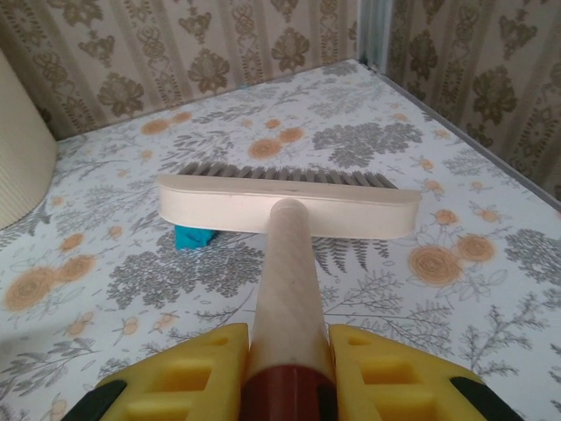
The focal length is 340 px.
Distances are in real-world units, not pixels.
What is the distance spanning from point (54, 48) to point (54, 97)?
0.233 feet

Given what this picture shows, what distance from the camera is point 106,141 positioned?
0.482 metres

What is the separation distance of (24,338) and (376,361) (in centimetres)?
32.2

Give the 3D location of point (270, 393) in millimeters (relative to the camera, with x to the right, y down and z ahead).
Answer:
(-3, 38, 71)

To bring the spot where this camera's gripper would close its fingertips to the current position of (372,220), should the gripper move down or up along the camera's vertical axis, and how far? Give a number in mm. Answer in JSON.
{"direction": "up", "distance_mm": 30}

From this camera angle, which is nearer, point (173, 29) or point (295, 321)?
point (295, 321)

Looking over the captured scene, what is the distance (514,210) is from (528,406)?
0.172 meters

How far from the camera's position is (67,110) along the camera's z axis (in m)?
0.517

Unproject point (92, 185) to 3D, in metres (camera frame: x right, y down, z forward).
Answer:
(-0.233, -0.030, 0.415)

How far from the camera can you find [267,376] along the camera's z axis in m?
0.074

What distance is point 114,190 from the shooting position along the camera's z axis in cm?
40.3

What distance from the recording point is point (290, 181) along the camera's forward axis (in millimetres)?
202

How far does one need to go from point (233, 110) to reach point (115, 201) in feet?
0.697

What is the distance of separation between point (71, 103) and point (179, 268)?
0.370 meters

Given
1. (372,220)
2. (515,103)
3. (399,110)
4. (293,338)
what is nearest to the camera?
(293,338)

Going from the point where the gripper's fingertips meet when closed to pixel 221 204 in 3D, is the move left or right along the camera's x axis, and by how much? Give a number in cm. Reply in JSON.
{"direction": "left", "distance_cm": 3.5}

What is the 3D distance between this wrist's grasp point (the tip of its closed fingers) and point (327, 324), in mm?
183

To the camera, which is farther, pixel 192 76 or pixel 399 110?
pixel 192 76

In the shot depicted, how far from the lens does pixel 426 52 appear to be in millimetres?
501

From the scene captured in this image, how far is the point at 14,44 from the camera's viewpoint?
446 millimetres

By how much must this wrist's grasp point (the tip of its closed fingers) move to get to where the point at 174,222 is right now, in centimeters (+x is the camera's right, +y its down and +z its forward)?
(-6.3, -2.9, 10.1)

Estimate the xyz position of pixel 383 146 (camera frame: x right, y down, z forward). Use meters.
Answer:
(0.118, -0.075, 0.402)

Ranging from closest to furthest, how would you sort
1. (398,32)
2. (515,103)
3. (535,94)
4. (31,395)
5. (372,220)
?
(372,220) → (31,395) → (535,94) → (515,103) → (398,32)

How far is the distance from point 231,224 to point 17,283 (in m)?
0.267

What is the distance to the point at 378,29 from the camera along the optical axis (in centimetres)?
57.1

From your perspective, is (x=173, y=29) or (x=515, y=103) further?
(x=173, y=29)

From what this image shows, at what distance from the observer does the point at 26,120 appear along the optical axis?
0.411m
